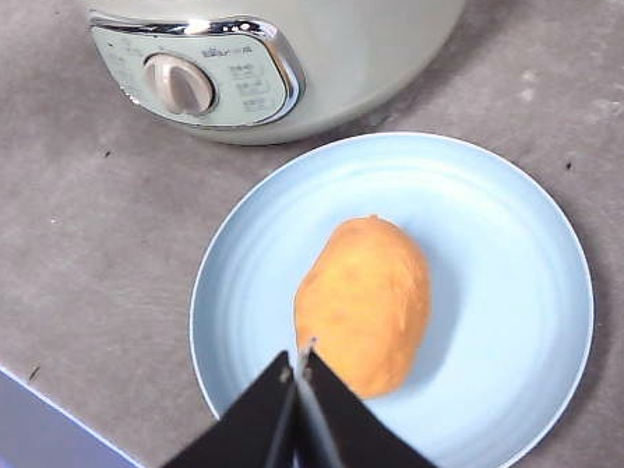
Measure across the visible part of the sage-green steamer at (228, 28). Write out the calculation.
Real span ≈ 20.9 cm
Edge pixels: (91, 28), (452, 28)
Span in pixels = 452 − 91 = 361 px
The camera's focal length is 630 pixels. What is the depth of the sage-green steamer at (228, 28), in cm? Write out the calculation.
Depth = focal length × real span / span in pixels = 630 × 20.9 / 361 = 36.5 cm
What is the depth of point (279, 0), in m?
0.303
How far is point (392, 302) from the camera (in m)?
0.287
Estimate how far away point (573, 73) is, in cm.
38.3
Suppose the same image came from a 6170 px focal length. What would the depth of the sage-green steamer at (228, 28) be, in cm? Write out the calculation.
Depth = focal length × real span / span in pixels = 6170 × 20.9 / 361 = 357.2 cm
